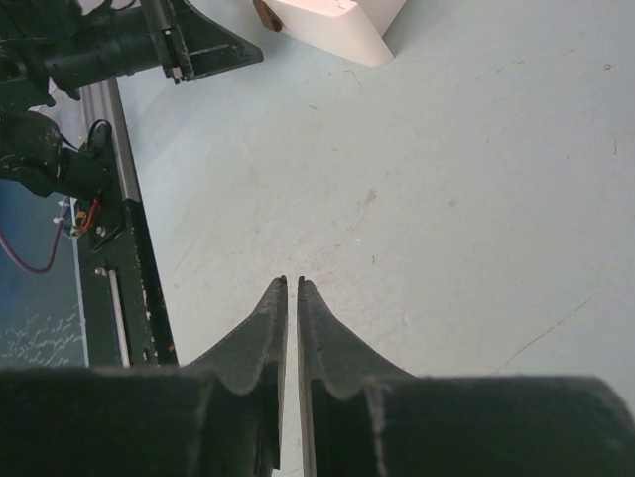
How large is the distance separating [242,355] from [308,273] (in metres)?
0.31

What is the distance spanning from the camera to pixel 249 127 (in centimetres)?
47.7

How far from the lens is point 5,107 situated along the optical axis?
398mm

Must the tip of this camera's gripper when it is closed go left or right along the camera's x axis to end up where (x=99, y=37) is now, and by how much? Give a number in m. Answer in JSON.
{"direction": "left", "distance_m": 0.196}

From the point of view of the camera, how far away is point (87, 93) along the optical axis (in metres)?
0.70

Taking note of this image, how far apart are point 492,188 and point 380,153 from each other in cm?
10.1

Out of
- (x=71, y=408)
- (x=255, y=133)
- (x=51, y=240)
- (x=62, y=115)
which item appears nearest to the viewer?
(x=71, y=408)

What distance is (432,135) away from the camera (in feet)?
1.18

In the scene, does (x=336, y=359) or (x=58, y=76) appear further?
(x=58, y=76)

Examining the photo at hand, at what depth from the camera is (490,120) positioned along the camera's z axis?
0.34 meters

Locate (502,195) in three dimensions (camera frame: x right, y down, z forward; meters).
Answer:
(0.134, -0.031, 0.318)

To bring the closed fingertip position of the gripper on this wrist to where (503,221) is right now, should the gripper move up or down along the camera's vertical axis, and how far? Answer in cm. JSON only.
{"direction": "up", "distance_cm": 2.9}

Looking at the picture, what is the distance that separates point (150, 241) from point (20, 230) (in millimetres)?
357

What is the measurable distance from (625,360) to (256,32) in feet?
1.58

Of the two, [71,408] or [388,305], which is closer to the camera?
[71,408]

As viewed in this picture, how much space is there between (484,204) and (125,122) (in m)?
0.54

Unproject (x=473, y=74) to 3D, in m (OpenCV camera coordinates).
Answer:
(0.126, -0.133, 0.352)

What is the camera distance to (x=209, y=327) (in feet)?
1.44

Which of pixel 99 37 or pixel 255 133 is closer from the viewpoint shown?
pixel 99 37

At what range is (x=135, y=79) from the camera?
2.092 feet

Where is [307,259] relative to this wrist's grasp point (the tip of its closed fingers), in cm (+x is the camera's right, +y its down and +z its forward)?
(-0.1, 0.3, 24.5)

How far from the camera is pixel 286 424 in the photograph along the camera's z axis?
365 millimetres

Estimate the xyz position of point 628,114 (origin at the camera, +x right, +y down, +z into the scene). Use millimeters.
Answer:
(204, -81, 289)

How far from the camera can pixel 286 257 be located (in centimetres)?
40.7

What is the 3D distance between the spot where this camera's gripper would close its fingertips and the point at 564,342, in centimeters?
21.4

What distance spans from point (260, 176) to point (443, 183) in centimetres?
19.3

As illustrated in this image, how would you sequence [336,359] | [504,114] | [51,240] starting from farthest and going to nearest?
[51,240]
[504,114]
[336,359]
